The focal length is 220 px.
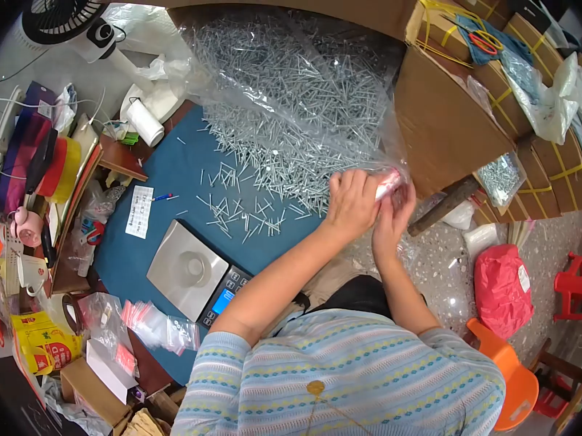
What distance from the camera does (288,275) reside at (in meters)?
0.316

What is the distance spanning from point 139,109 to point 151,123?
0.063 m

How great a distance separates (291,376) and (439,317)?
949mm

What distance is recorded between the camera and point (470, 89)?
0.369 meters

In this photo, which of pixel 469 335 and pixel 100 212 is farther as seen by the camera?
pixel 469 335

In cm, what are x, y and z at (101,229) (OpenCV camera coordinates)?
(-54.3, 3.3, 46.7)

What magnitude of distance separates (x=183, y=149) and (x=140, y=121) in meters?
0.158

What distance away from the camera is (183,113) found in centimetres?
48.6

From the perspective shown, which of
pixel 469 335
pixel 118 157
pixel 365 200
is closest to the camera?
pixel 365 200

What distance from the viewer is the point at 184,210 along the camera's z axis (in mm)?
458

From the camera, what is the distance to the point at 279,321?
0.416 metres

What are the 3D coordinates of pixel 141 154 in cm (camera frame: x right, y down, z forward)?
(-41.2, -17.2, 49.5)

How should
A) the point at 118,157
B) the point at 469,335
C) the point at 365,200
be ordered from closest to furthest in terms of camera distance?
the point at 365,200 < the point at 118,157 < the point at 469,335

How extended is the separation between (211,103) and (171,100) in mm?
157

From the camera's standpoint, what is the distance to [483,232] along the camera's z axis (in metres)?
0.775

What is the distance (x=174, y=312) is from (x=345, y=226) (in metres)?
0.421

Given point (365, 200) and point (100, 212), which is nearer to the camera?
point (365, 200)

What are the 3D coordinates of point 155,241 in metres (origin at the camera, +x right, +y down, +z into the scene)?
(-0.328, 0.056, 0.468)

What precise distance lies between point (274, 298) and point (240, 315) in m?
0.056

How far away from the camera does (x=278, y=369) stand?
21.0 centimetres

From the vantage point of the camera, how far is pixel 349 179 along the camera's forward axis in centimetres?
32.6

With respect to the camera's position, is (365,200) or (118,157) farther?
(118,157)

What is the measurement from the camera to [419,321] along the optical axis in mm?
333
